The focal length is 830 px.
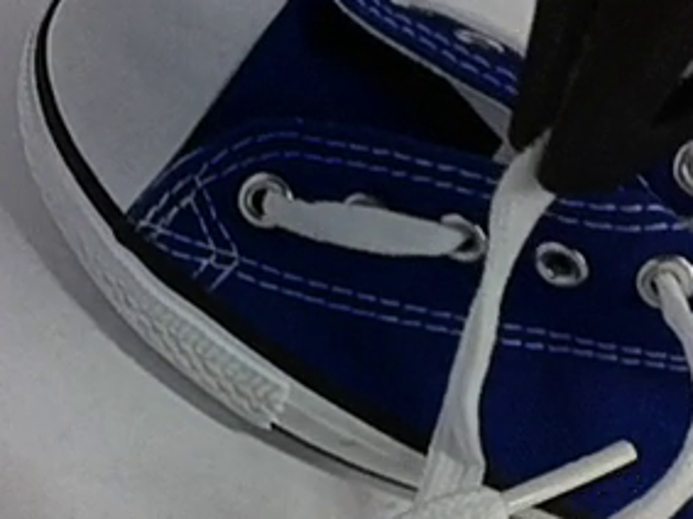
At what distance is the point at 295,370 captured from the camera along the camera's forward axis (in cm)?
14.1

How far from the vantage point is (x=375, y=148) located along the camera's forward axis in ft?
0.46

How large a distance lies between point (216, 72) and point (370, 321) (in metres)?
0.05

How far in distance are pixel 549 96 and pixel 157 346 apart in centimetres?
8.9

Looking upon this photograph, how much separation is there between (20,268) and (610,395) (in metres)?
0.12

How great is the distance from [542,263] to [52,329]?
0.10 meters

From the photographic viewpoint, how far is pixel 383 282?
14.2 cm

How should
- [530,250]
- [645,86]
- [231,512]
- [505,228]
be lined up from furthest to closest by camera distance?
1. [231,512]
2. [530,250]
3. [505,228]
4. [645,86]

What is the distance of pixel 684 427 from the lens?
0.13 metres

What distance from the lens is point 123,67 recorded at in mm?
151

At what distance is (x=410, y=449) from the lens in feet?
0.45

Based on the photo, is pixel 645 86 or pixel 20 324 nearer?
pixel 645 86

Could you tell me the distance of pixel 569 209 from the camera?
126 millimetres

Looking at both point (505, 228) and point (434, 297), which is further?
point (434, 297)

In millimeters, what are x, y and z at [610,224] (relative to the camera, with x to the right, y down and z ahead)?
(41, -5, 126)

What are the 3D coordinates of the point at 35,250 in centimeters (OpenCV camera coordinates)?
(-6.9, -0.1, 17.7)

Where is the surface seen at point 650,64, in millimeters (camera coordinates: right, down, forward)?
(31, -20, 79)

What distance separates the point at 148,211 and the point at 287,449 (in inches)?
2.13

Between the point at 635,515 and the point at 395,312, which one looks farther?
the point at 395,312

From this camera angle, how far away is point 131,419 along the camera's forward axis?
0.533ft

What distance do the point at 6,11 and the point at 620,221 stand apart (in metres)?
0.17

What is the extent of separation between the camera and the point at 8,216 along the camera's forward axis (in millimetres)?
181

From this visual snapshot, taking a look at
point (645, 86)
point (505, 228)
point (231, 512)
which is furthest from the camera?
point (231, 512)
